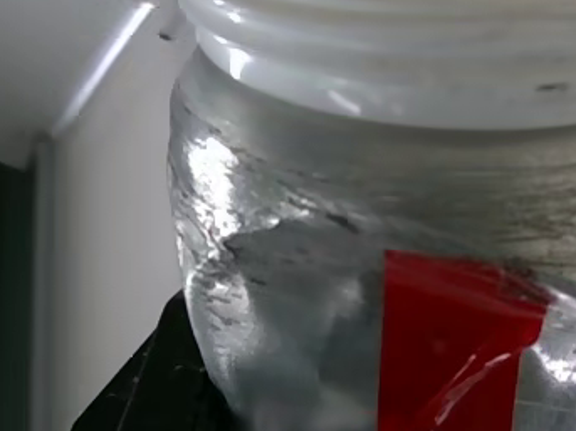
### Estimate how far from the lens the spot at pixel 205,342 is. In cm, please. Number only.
6.4

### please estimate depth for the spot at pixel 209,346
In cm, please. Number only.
6.4

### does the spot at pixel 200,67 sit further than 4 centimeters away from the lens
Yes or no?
Yes

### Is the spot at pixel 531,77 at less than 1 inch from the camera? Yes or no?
No

